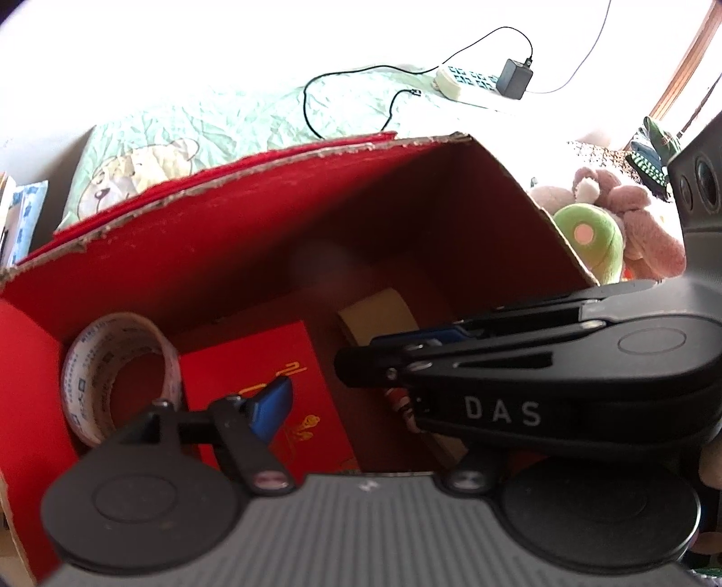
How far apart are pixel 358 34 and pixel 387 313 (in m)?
0.471

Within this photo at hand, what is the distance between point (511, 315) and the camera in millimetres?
135

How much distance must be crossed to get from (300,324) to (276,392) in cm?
7.3

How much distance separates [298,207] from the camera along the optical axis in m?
0.177

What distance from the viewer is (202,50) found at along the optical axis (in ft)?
1.084

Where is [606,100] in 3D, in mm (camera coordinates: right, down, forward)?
(748, -634, 732)

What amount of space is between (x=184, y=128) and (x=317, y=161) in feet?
1.037

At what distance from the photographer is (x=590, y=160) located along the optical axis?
2.537ft

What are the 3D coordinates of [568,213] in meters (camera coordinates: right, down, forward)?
(0.148, -0.064, 0.215)

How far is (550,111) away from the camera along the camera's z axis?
71.7cm

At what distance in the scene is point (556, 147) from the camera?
1.572 feet

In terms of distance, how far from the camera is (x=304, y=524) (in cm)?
4.6

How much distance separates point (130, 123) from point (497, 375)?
0.522m

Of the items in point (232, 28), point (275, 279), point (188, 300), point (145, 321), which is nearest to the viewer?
point (145, 321)

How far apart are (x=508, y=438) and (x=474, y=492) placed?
16mm

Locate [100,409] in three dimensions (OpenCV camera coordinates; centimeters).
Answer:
(-18.7, 7.6, 16.5)

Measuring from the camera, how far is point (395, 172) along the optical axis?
19.0 cm

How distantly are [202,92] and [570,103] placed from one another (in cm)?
91.2

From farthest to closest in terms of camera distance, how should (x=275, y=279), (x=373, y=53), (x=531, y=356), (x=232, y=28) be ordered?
(x=373, y=53) → (x=232, y=28) → (x=275, y=279) → (x=531, y=356)

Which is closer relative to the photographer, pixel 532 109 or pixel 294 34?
pixel 294 34

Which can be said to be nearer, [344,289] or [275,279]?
[275,279]

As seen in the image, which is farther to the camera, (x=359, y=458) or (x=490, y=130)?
(x=490, y=130)

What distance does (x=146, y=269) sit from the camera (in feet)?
0.490
